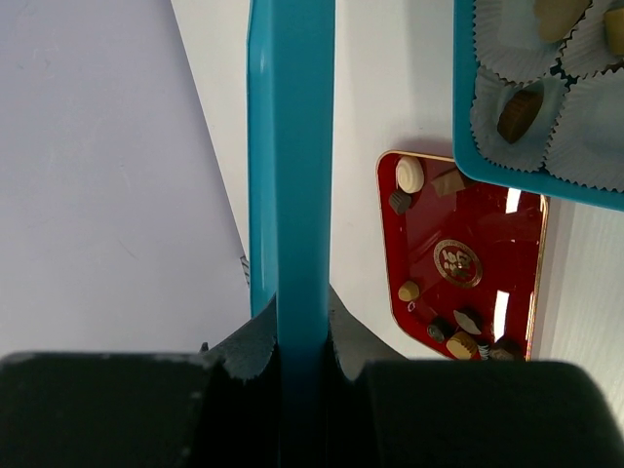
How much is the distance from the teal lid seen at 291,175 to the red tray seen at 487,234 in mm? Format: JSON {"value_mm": 317}
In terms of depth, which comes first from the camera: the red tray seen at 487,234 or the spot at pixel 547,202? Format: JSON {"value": "spot at pixel 547,202"}
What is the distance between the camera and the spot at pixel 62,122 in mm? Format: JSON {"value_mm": 606}
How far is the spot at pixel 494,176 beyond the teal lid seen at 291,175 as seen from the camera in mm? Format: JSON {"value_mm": 198}
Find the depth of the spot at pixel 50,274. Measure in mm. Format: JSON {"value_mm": 662}
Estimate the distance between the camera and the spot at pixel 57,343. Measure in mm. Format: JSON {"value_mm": 705}
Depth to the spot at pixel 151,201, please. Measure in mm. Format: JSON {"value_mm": 737}
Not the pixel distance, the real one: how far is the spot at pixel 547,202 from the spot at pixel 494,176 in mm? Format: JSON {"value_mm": 46}
